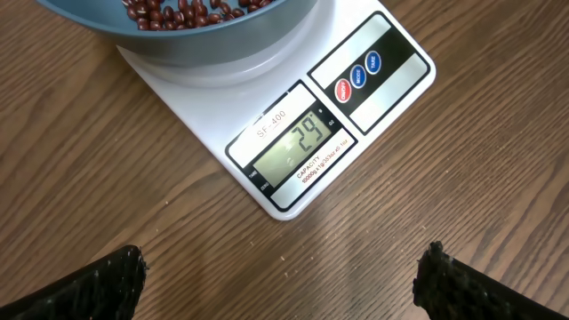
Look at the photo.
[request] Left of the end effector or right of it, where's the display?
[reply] right
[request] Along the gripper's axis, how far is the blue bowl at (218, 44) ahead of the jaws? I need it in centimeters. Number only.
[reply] 6.1
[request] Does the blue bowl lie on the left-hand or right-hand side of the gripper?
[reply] left
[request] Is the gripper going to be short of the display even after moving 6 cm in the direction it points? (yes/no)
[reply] yes
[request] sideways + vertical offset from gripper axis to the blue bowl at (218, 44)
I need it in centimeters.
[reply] 2.8 to the left, 6.3 up
